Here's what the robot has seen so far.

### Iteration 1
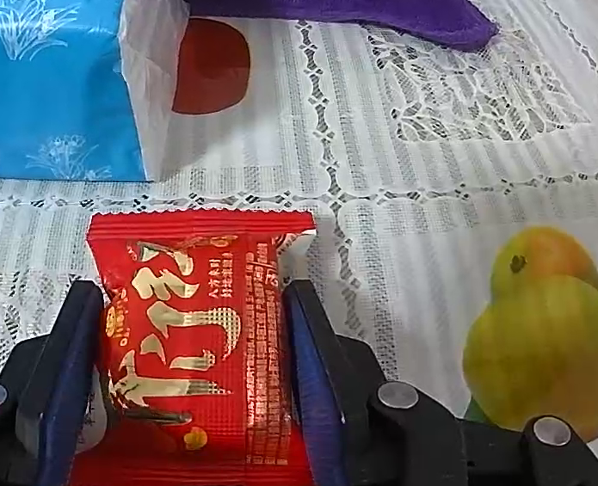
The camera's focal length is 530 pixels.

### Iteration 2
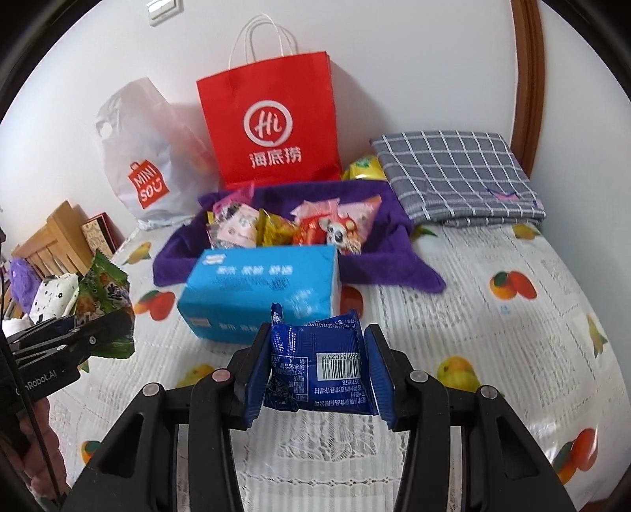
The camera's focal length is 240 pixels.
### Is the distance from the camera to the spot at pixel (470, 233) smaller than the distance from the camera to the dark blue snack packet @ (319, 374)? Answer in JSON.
{"estimate": false}

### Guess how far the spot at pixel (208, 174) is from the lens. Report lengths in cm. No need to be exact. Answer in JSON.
{"estimate_cm": 43}

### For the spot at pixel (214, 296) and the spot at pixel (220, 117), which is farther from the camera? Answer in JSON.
{"estimate": "spot at pixel (220, 117)"}

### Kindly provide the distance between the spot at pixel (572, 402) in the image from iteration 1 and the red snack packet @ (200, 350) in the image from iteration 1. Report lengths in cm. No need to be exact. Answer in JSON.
{"estimate_cm": 10}

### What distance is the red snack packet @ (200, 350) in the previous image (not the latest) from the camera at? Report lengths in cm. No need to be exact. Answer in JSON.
{"estimate_cm": 10}

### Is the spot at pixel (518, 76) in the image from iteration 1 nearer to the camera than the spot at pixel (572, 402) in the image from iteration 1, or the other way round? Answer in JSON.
{"estimate": "spot at pixel (572, 402) in the image from iteration 1"}

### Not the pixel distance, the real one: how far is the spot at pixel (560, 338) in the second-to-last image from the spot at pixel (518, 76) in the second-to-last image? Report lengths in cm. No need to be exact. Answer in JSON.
{"estimate_cm": 10}

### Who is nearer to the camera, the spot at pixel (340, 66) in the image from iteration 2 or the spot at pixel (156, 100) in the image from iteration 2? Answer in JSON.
{"estimate": "spot at pixel (156, 100) in the image from iteration 2"}

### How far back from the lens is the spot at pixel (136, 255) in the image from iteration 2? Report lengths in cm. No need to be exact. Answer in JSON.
{"estimate_cm": 38}

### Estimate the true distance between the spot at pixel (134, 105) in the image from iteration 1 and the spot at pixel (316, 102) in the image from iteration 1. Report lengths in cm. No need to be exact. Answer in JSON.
{"estimate_cm": 7}

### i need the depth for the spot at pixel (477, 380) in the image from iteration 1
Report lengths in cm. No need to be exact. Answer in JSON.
{"estimate_cm": 12}

